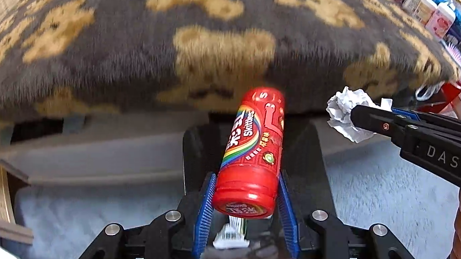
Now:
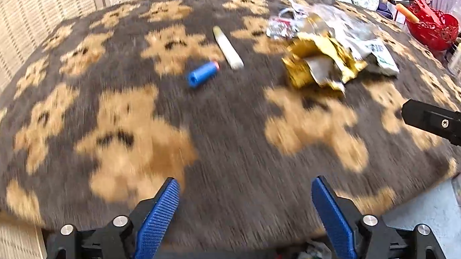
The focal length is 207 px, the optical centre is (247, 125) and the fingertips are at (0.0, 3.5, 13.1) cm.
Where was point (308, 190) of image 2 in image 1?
[165, 30]
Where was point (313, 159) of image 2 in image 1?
[180, 13]
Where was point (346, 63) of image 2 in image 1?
out of view
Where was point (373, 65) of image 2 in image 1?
out of view
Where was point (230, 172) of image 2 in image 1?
[110, 26]
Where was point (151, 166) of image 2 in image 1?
[62, 33]
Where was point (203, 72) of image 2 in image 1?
out of view
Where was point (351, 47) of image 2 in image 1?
out of view
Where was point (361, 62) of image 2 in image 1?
out of view
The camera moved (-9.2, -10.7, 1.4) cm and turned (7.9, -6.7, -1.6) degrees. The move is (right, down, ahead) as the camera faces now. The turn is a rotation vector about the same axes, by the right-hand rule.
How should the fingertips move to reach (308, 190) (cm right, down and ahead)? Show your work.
Same point in image 1: (165, 30)
Lens distortion: too large to triangulate
Estimated depth: about 14.4 cm
Right of the camera: about 4.6 cm
Down from the camera: about 4.9 cm
Offset = (right, down, depth) - fingertips = (4.6, 4.9, 14.4) - (0.0, 3.5, 13.1) = (4.6, 1.4, 1.3) cm
Between the fingers? maybe
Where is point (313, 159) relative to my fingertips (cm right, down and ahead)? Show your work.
Same point in image 1: (180, 13)
Lens distortion: too large to triangulate
Estimated depth: about 16.0 cm
Right of the camera: about 5.4 cm
Down from the camera: about 2.8 cm
Offset = (right, down, depth) - fingertips = (5.4, 2.8, 16.0) - (0.0, 3.5, 13.1) = (5.4, -0.7, 2.9) cm
Between the fingers? no
